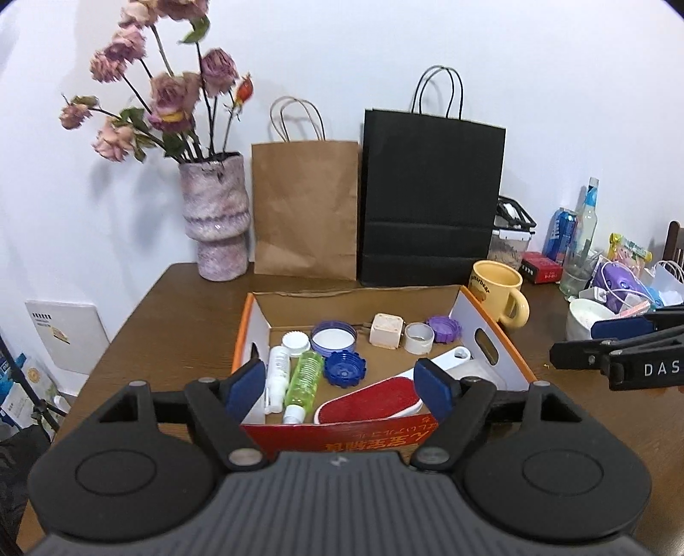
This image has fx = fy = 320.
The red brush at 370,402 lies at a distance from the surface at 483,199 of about 42.2 cm.
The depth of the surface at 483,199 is 53.5 cm.
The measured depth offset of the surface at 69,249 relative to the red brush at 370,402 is 33.5 cm.
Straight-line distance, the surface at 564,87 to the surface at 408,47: 39.3 cm.
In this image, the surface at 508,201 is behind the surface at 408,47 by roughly 12.4 cm.
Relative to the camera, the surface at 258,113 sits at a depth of 55.1 cm.
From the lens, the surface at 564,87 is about 50.2 cm away.
